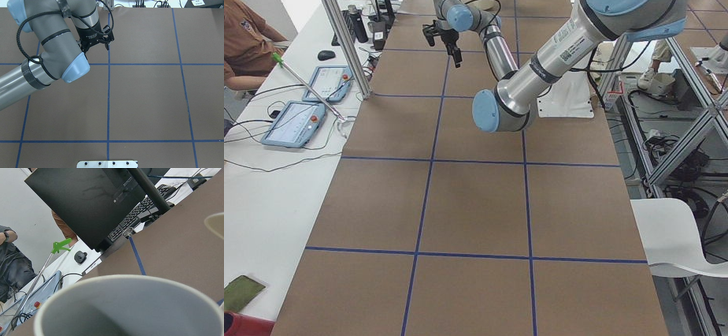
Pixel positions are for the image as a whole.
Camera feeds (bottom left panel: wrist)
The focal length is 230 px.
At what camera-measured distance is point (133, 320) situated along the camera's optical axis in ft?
0.459

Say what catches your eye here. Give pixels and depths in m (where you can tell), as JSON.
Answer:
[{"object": "black monitor", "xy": [95, 185], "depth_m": 0.766}, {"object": "keyboard", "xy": [137, 220]}]

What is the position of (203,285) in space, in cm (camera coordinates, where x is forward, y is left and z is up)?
(42.2, -16.8, -6.2)

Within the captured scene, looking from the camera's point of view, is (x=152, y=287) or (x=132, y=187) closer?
(x=152, y=287)

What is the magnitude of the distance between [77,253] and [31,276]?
2.226ft

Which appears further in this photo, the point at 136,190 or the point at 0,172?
the point at 0,172

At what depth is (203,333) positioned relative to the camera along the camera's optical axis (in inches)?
4.72

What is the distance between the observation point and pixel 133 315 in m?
0.139

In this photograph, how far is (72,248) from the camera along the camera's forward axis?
145.7 centimetres

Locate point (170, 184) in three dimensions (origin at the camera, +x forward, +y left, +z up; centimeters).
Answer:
(106.3, -26.9, 30.7)

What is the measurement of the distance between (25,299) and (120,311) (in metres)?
1.213

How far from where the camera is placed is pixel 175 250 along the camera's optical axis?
1.813 feet

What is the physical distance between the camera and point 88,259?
115.7 centimetres

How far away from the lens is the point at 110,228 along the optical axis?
0.828m

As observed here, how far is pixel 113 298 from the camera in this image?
0.137 m

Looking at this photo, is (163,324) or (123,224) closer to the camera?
(163,324)

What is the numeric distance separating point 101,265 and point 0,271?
4.687ft

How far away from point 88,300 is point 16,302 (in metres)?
1.382
